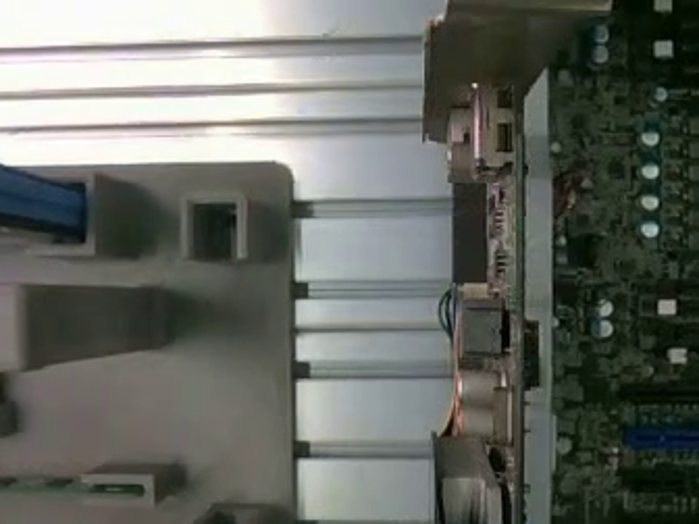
Camera distance of the spot at pixel (608, 223)? Tell me briefly. Looks like 370 mm.
depth of the spot at pixel (573, 150)
Answer in a sentence. That's 374 mm.
Camera distance of the spot at pixel (695, 414)? Answer in a sentence. It's roughly 360 mm from the lens.
What's the z-distance of the spot at pixel (387, 448) from the camera? Answer in a sentence. The depth is 402 mm.
How far is the spot at pixel (437, 188) from me, looking through this camera? Tell me briefly. About 403 mm from the camera.
What distance separates the spot at pixel (142, 169) from the camera? Tell me briefly. Close to 423 mm.
